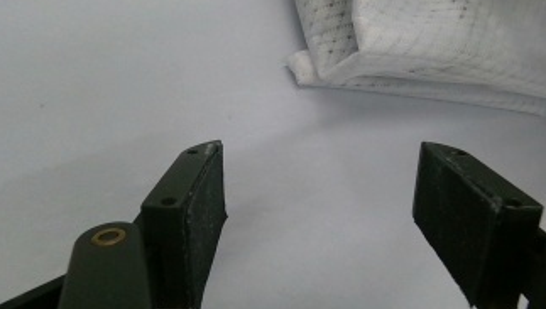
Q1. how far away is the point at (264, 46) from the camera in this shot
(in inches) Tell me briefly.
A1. The point at (264, 46) lies at roughly 7.0 inches from the camera.

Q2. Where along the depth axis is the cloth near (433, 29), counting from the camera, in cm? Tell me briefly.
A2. The distance between the lens and the cloth near (433, 29) is 15.4 centimeters.

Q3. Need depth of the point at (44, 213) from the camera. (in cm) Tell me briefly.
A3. The point at (44, 213) is at a depth of 12.6 centimeters.

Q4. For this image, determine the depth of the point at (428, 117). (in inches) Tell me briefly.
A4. From the lens, the point at (428, 117) is about 7.3 inches away.

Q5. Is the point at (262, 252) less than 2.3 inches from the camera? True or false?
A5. False

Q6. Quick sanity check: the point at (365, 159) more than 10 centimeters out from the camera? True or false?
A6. True

